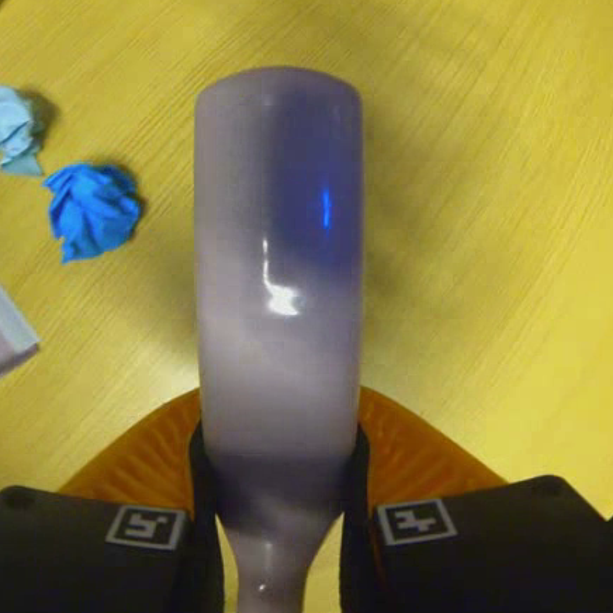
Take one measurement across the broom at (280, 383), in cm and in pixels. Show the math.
True size ≈ 3.5 cm
Edges: (200, 383), (359, 383)
Size in the image = 359 - 200 = 159 px
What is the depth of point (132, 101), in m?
0.217
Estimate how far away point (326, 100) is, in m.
0.089
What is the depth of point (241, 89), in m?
0.090
